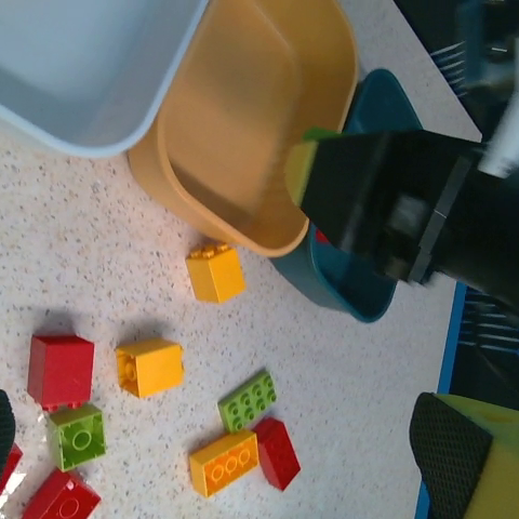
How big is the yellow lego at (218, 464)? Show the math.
Physical span: about 6.7 cm
Edge pixels: (192, 479), (256, 444)
Apparent span = sqrt((256 - 192)^2 + (479 - 444)^2) = 73 px
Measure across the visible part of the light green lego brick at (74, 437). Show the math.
Physical span: about 3.7 cm
Edge pixels: (48, 444), (103, 431)
Apparent span = sqrt((103 - 48)^2 + (444 - 431)^2) = 57 px
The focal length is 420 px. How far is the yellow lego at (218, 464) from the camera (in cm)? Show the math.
Depth = focal length * physical span / apparent span = 420 * 6.7 / 73 = 38.5 cm
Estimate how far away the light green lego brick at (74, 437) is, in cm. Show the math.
Depth = focal length * physical span / apparent span = 420 * 3.7 / 57 = 27.3 cm
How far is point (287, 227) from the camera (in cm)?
36.2
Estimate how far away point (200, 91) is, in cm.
35.8
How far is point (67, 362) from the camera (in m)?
0.265
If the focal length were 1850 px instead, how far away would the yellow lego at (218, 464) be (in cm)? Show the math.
Depth = focal length * physical span / apparent span = 1850 * 6.7 / 73 = 169.8 cm
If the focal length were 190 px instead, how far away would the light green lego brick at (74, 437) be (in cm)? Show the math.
Depth = focal length * physical span / apparent span = 190 * 3.7 / 57 = 12.3 cm
